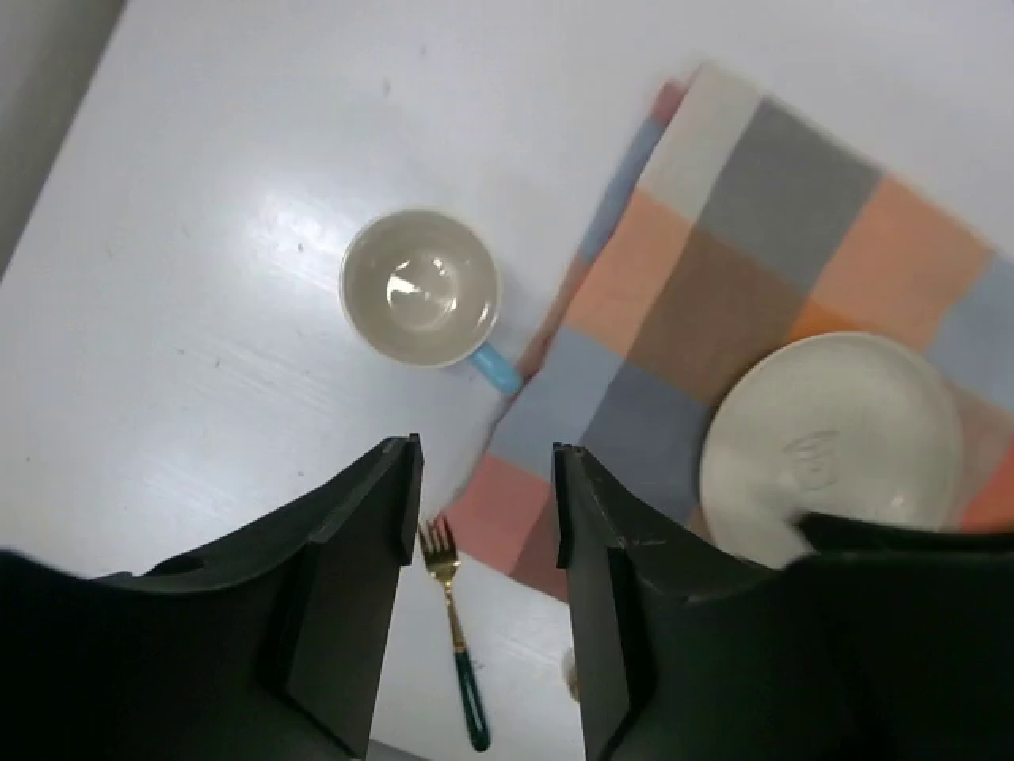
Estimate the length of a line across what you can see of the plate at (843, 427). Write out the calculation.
Actual span ≈ 19.5 cm
Edge pixels: (701, 475), (955, 413)
Apparent span = sqrt((955 - 701)^2 + (475 - 413)^2) = 261 px
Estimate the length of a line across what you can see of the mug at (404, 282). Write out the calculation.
Actual span ≈ 8.2 cm
Edge pixels: (342, 263), (498, 311)
Apparent span = sqrt((498 - 342)^2 + (311 - 263)^2) = 163 px
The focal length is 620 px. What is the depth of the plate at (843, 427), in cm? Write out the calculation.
Distance from the camera = focal length * actual span / apparent span = 620 * 19.5 / 261 = 46.3 cm
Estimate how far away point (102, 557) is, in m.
0.406
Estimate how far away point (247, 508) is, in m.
0.414
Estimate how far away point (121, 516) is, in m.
0.404
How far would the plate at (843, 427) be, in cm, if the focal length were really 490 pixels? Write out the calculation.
Distance from the camera = focal length * actual span / apparent span = 490 * 19.5 / 261 = 36.6 cm
